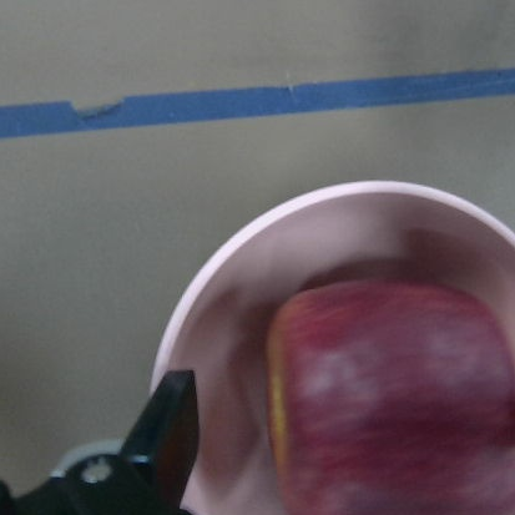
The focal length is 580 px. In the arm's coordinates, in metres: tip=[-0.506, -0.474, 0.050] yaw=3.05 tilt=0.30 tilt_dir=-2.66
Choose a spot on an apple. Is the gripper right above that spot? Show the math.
Apple: pixel (398, 433)
Where the gripper would land: (368, 388)
Error right in the picture ≈ 0.003 m
Error up in the picture ≈ -0.008 m
Picture right, in the arm's axes = (cos(yaw), sin(yaw)) = (cos(3.05), sin(3.05)) = (-0.996, 0.091)
Picture up, in the arm's axes = (-sin(yaw), cos(yaw)) = (-0.091, -0.996)
Move = error right × picture right + error up × picture up = 0.003 × (-0.996, 0.091) + (-0.008) × (-0.091, -0.996) = (-0.002, 0.008) m
New position = tip + move = (-0.506, -0.474) + (-0.002, 0.008) = (-0.508, -0.466) m
Distance to move = √((-0.002)² + 0.008²) = 0.008 m
Lined up (within 0.02 m)? 0.008 < 0.02, so yes
